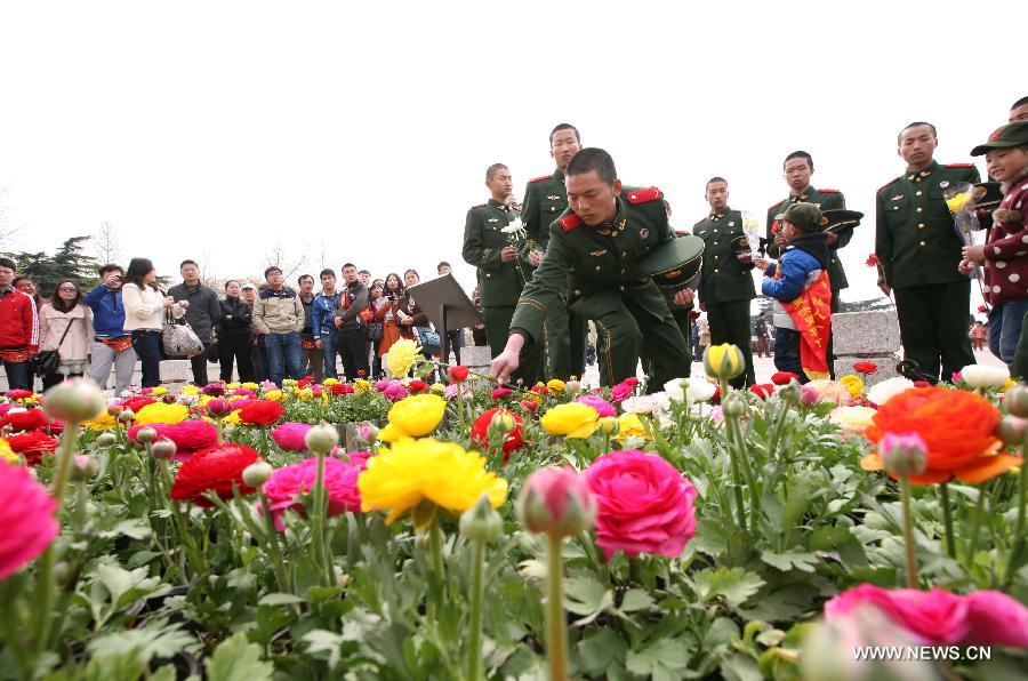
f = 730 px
Input: In the real world, how wide is the military uniform jacket located at (599, 263)?
Output: Side to side, the width of the military uniform jacket located at (599, 263) is about 1.5 feet.
Input: Determine whether the military uniform jacket located at (599, 263) or the green stem located at (51, 552) is closer to the camera.
Output: In this photo, of the military uniform jacket located at (599, 263) and the green stem located at (51, 552), the one closer to the camera is the green stem.
